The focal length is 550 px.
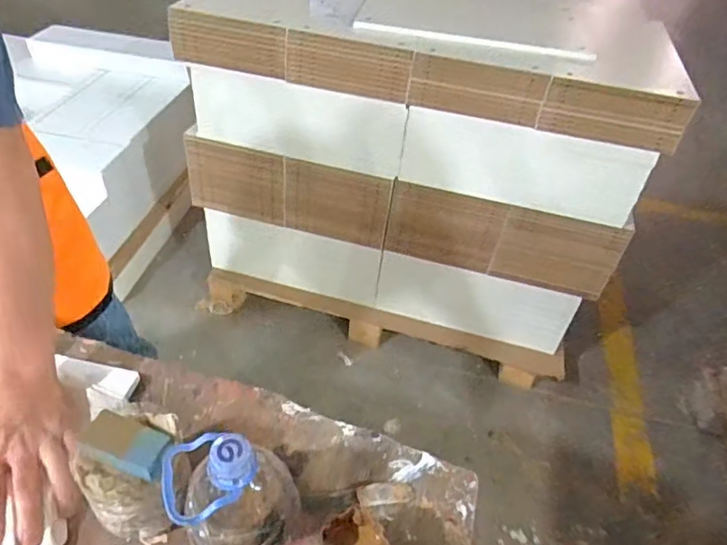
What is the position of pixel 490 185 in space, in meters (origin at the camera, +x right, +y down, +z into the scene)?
(0.320, -0.221, 1.383)

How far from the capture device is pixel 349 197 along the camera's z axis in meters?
1.525

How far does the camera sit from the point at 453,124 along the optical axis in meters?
1.307

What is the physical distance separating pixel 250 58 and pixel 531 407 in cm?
123.2

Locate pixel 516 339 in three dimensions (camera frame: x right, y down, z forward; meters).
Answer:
(0.464, 0.202, 1.665)

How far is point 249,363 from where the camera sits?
68.64 inches

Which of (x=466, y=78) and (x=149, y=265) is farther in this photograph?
(x=149, y=265)

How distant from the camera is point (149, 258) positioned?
199.1 centimetres

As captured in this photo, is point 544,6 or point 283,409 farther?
point 544,6

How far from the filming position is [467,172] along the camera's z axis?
137.8 centimetres

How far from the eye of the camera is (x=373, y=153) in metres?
1.427

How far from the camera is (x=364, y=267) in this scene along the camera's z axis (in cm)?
170.6

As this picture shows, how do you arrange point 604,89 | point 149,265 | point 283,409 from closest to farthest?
point 283,409, point 604,89, point 149,265

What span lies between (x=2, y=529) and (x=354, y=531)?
0.996 feet

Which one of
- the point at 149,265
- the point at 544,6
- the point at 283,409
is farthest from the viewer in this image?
the point at 149,265

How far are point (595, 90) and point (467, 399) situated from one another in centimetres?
89.6

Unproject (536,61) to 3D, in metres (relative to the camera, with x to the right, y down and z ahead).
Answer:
(0.390, -0.477, 1.238)

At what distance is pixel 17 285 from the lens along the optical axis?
0.531m

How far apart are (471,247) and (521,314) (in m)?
0.271

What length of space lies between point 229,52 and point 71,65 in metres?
1.372

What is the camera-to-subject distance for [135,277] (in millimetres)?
1935

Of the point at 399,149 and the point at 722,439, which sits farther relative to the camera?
the point at 722,439

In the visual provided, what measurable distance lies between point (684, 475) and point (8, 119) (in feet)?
5.971
